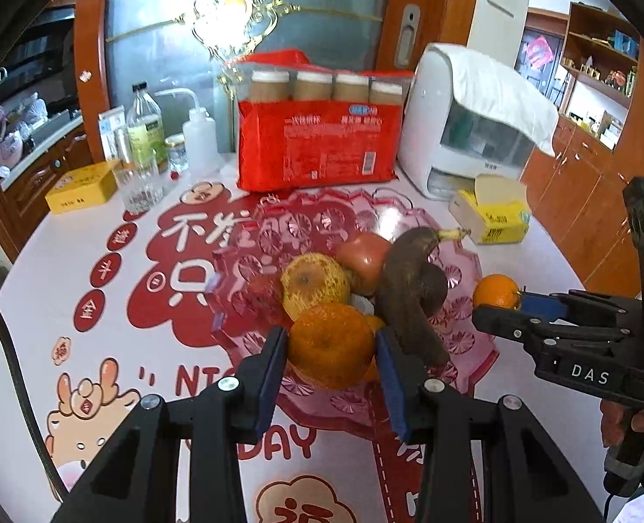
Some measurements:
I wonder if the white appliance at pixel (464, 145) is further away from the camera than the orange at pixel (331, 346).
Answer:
Yep
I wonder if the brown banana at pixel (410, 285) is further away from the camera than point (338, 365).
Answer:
Yep
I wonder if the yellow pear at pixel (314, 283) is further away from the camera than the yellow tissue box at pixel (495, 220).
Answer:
Nope
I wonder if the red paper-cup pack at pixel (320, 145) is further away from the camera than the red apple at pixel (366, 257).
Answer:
Yep
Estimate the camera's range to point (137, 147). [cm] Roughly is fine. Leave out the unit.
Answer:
39
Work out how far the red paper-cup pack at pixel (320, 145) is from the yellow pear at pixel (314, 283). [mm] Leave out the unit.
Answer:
255
